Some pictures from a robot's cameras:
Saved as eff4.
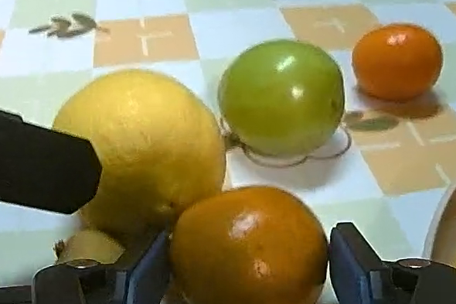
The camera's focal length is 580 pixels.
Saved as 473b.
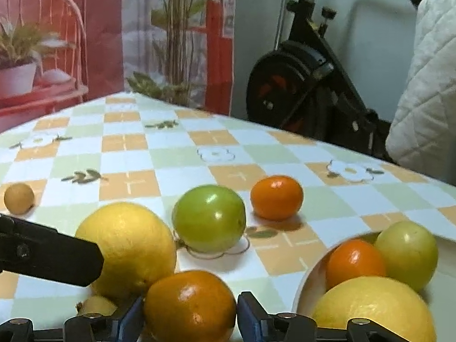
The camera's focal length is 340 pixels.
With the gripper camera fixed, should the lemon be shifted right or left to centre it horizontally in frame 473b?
right

